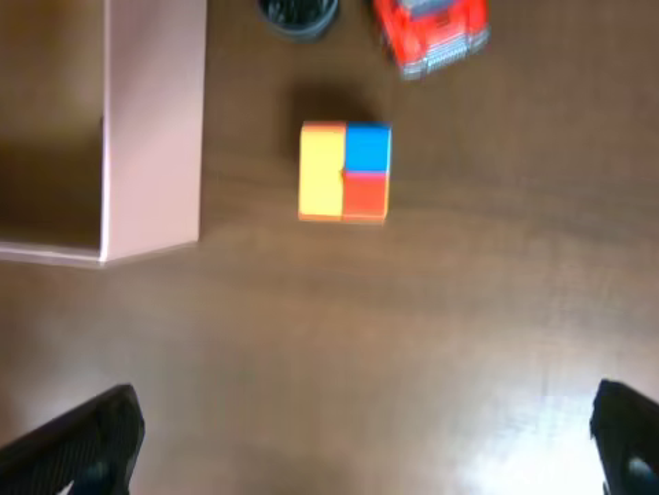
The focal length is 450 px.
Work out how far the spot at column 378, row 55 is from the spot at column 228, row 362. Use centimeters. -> 24.2 cm
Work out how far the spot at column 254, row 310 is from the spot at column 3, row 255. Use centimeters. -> 15.2 cm
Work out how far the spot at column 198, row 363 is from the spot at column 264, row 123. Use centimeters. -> 18.4 cm
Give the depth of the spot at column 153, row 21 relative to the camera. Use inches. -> 9.7 in
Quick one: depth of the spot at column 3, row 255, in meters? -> 0.233 m
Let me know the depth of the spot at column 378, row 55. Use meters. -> 0.291 m
